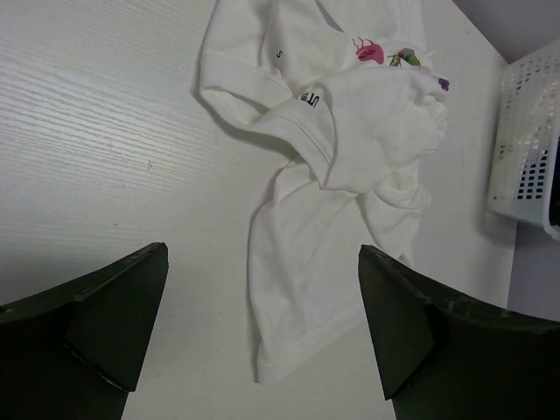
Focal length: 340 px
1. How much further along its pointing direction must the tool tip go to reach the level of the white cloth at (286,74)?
21.0 cm
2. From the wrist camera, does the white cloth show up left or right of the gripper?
Right
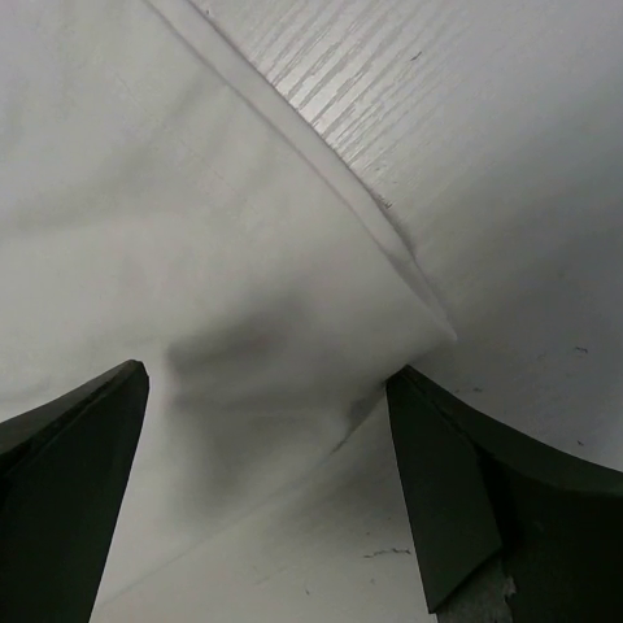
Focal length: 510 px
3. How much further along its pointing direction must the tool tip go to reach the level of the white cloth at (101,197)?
4.5 cm
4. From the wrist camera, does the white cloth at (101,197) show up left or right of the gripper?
Left
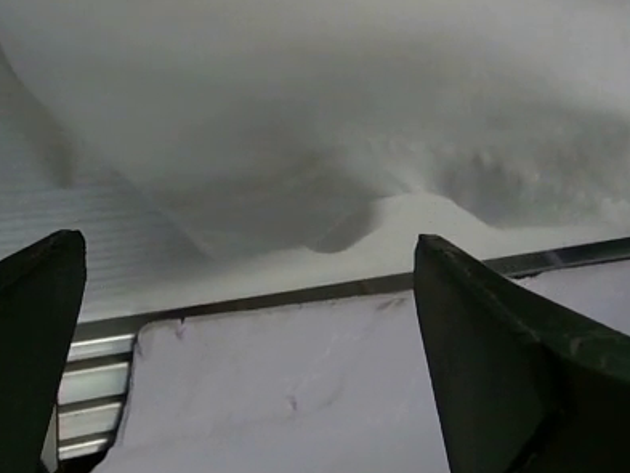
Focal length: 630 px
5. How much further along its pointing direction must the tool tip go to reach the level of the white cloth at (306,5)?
2.9 cm
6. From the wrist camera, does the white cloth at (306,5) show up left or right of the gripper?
Right
